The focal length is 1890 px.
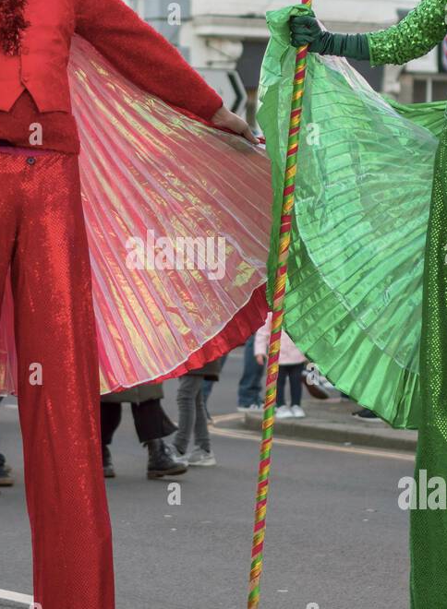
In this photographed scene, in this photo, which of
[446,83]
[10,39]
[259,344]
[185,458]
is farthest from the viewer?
[446,83]

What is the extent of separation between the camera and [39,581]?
16.7 ft

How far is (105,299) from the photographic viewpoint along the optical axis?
558cm

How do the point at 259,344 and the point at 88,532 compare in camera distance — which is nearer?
the point at 88,532

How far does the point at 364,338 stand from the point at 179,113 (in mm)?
868

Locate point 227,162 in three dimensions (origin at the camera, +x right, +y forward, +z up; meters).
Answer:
(0.01, 5.71, 0.43)

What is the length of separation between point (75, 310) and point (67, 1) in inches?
33.5

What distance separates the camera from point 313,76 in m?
5.78

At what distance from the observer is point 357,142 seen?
18.9 ft

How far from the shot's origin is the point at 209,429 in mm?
13442

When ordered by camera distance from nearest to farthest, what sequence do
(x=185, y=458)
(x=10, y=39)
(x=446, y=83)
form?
(x=10, y=39) → (x=185, y=458) → (x=446, y=83)

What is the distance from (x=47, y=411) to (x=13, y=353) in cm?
33

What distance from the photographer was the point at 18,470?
429 inches

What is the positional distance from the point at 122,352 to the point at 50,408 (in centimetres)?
58

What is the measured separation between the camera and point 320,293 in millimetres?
5697

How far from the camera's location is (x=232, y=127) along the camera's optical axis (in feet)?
18.5

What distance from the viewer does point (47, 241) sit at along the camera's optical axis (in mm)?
5024

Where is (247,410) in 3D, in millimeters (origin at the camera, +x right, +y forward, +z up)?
(169, 13652, -762)

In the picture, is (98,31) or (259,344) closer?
(98,31)

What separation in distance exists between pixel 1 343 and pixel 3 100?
29.2 inches

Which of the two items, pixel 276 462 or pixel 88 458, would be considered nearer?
pixel 88 458

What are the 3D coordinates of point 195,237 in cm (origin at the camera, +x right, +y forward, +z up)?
(-8, 569, 20)

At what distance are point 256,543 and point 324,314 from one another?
2.66 feet
